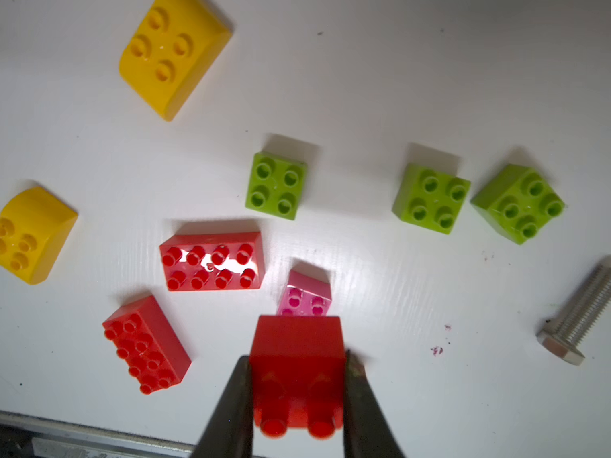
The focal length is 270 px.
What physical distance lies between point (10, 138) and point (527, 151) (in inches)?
13.08

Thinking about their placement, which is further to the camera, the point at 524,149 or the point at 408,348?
the point at 408,348

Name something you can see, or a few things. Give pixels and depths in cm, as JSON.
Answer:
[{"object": "pink brick", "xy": [306, 295], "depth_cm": 17.9}, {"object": "small red square brick", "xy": [297, 339], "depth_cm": 9.2}]

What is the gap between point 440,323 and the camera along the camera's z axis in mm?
205

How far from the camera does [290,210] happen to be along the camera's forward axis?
158 millimetres

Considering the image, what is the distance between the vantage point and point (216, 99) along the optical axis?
16.3 cm

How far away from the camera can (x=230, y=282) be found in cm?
17.9

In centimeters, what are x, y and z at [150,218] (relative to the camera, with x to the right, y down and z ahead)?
(-10.8, -0.7, 18.4)

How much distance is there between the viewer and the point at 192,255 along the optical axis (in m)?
0.172

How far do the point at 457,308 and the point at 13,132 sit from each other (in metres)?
0.323

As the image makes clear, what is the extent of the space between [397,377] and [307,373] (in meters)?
0.166

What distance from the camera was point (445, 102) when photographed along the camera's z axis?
16.4 cm

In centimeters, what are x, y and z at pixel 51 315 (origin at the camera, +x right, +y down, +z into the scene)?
(-19.9, 6.3, 20.6)

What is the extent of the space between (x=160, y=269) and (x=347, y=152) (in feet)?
0.504

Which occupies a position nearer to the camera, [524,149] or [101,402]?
[524,149]

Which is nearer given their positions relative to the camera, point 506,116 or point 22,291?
point 506,116

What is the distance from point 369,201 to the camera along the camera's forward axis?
18.0 cm

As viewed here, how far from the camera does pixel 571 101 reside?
0.536 feet
